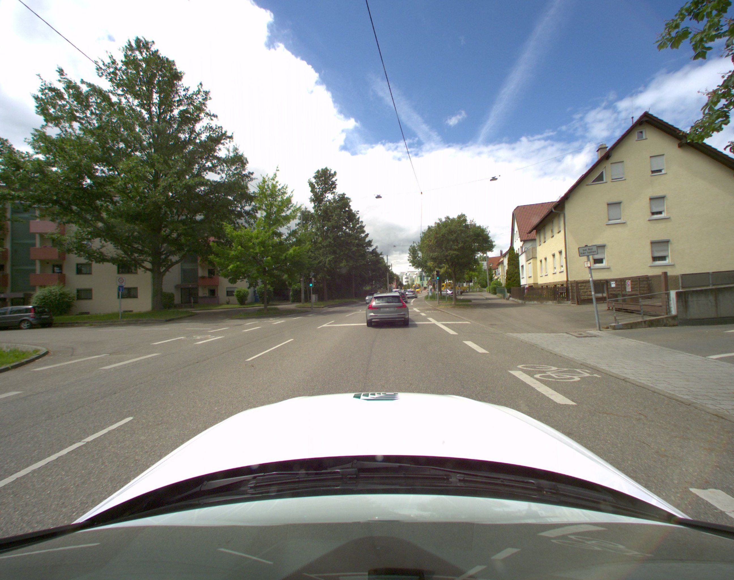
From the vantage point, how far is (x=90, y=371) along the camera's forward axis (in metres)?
6.33

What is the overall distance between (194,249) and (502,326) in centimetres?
2364

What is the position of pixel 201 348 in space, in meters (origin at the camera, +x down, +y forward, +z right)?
(1.87, 8.68, -5.39)

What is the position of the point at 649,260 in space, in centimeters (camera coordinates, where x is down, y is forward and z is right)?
(-188, 1868, 1884)

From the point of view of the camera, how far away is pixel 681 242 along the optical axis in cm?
1810

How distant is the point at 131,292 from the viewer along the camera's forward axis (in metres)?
30.8

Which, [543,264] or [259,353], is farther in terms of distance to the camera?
[543,264]

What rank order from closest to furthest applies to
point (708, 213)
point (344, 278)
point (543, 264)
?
1. point (708, 213)
2. point (543, 264)
3. point (344, 278)

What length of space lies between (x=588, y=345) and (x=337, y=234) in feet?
88.9

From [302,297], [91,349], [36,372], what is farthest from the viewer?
[302,297]

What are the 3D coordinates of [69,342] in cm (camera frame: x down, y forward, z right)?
(208, 1061, -1171)

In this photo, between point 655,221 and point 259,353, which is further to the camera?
point 655,221

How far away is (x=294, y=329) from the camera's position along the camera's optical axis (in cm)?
1258

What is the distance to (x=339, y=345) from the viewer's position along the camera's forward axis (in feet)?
25.9

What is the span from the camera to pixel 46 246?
2944cm

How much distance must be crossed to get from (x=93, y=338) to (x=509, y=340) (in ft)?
53.3

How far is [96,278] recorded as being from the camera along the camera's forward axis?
29828 mm

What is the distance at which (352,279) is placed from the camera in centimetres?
5454

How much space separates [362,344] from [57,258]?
38710 mm

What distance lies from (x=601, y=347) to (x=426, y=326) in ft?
18.7

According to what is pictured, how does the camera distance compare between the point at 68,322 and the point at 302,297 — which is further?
the point at 302,297

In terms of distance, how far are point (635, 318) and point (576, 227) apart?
1163 cm

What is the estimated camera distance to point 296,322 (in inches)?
612
